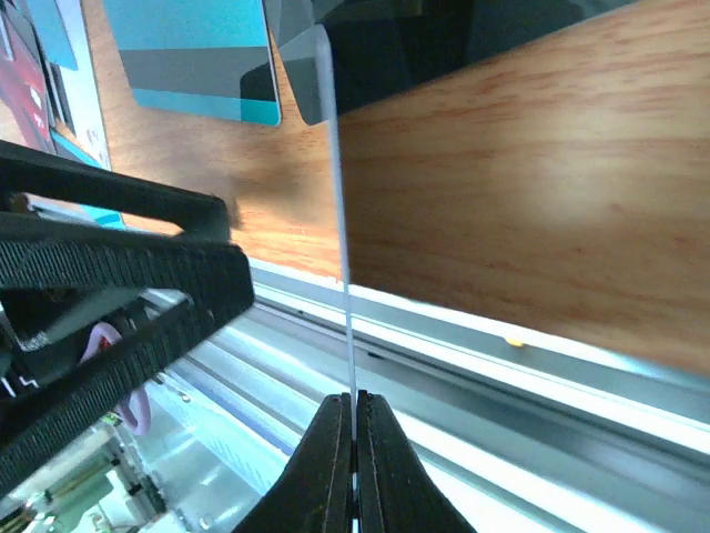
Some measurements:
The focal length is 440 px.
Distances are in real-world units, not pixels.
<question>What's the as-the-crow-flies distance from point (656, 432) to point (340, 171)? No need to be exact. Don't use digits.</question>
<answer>Nine centimetres</answer>
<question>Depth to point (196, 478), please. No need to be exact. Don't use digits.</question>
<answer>Forty-one centimetres</answer>
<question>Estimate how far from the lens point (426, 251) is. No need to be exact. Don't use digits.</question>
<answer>Ten centimetres</answer>
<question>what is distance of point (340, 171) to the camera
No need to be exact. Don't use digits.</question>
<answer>Ten centimetres</answer>
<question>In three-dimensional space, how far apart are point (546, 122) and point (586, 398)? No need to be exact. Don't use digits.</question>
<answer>Seven centimetres</answer>
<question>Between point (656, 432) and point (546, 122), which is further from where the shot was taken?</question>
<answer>Point (656, 432)</answer>
